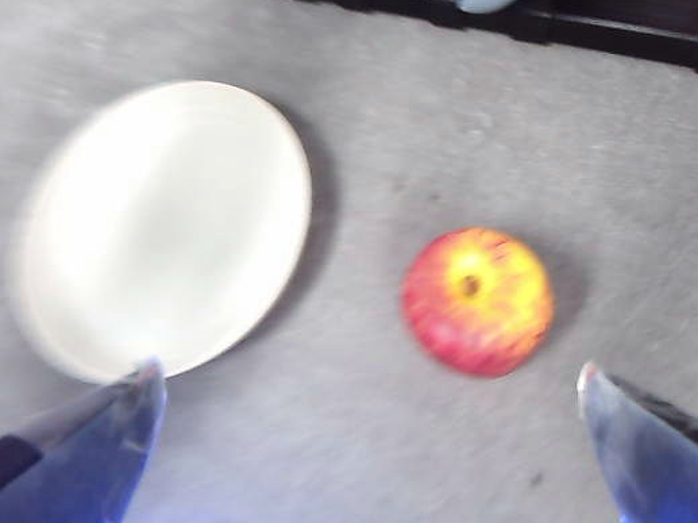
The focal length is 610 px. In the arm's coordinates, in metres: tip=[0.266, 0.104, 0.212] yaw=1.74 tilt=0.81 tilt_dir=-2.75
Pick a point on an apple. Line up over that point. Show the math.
Apple: at (478, 300)
Going straight down, the gripper lands at: (460, 466)
Error right in the image ≈ 0.017 m
Error up in the image ≈ 0.066 m
Image right, in the arm's axes = (cos(yaw), sin(yaw)) = (cos(1.74), sin(1.74)) = (-0.168, 0.986)
Image up, in the arm's axes = (-sin(yaw), cos(yaw)) = (-0.986, -0.168)
Move = error right * image right + error up * image up = 0.017 * (-0.168, 0.986) + 0.066 * (-0.986, -0.168) = (-0.068, 0.006) m
New position = tip + move = (0.266, 0.104) + (-0.068, 0.006) = (0.198, 0.110) m
Distance to move = sqrt((-0.068)^2 + 0.006^2) = 0.068 m
Lined up to begin with (within 0.02 m)? 0.068 >= 0.02, so no
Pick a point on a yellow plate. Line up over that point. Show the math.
Yellow plate: at (164, 227)
Going straight down, the gripper lands at: (460, 466)
Error right in the image ≈ -0.190 m
Error up in the image ≈ 0.155 m
Image right, in the arm's axes = (cos(yaw), sin(yaw)) = (cos(1.74), sin(1.74)) = (-0.168, 0.986)
Image up, in the arm's axes = (-sin(yaw), cos(yaw)) = (-0.986, -0.168)
Move = error right * image right + error up * image up = -0.190 * (-0.168, 0.986) + 0.155 * (-0.986, -0.168) = (-0.121, -0.213) m
New position = tip + move = (0.266, 0.104) + (-0.121, -0.213) = (0.145, -0.109) m
Distance to move = sqrt((-0.121)^2 + (-0.213)^2) = 0.245 m
Lined up to begin with (within 0.02 m)? 0.245 >= 0.02, so no
